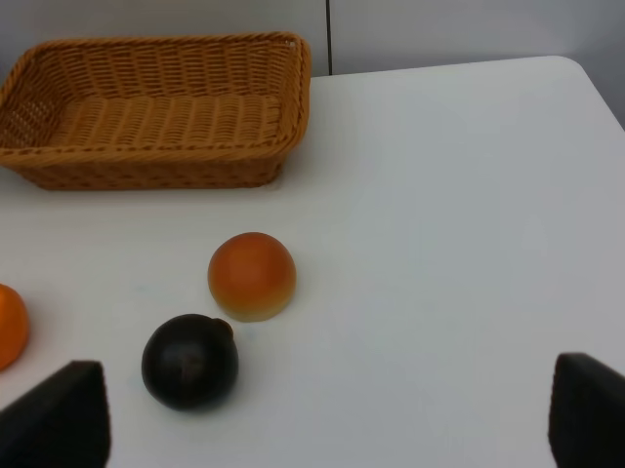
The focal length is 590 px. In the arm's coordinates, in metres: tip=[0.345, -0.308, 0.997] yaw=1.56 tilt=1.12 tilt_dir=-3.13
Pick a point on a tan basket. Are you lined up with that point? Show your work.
Tan basket: at (147, 164)
Where the gripper would land if it went straight down: below the picture
Offset right in the picture ≈ -0.142 m
Offset up in the picture ≈ 0.322 m
Picture right, in the arm's axes = (cos(yaw), sin(yaw)) = (cos(1.56), sin(1.56)) = (0.011, 1.000)
Picture up, in the arm's axes = (-sin(yaw), cos(yaw)) = (-1.000, 0.011)
Move = offset right * picture right + offset up * picture up = -0.142 * (0.011, 1.000) + 0.322 * (-1.000, 0.011) = (-0.324, -0.138) m
Target = tip + move = (0.345, -0.308) + (-0.324, -0.138) = (0.021, -0.446) m
Distance to move = sqrt((-0.324)^2 + (-0.138)^2) = 0.352 m
Lined up (within 0.02 m)? 0.352 >= 0.02, so no
